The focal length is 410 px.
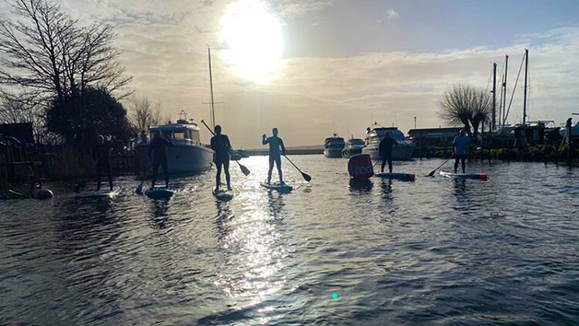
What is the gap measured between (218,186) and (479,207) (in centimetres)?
888

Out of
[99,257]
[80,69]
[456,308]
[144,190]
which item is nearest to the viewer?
[456,308]

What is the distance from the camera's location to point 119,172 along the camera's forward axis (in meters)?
29.1

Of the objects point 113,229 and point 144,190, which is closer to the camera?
point 113,229

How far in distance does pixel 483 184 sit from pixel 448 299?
39.9 ft

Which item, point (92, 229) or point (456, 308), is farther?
point (92, 229)

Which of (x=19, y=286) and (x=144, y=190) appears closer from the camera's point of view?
(x=19, y=286)

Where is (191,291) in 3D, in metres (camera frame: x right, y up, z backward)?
(-1.11, -1.45, -4.65)

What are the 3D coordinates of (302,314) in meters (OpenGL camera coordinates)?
(0.13, -1.45, -3.93)

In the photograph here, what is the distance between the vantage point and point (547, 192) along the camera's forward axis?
12039 mm

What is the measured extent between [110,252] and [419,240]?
4921 mm

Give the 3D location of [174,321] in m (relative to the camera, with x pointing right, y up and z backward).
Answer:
(-1.08, -1.49, -3.86)

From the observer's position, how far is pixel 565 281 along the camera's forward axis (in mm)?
4590

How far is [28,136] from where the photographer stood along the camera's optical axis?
27203 millimetres

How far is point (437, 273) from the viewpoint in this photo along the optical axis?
495 cm

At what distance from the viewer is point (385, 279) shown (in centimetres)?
482

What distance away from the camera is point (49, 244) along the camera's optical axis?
739cm

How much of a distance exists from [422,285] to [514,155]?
3347 centimetres

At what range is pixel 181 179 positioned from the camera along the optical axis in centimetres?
2342

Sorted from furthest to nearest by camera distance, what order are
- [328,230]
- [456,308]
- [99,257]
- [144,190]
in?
[144,190], [328,230], [99,257], [456,308]

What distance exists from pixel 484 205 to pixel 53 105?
2969 cm

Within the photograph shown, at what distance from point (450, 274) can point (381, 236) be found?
2.11 meters

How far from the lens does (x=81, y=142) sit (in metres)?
30.1
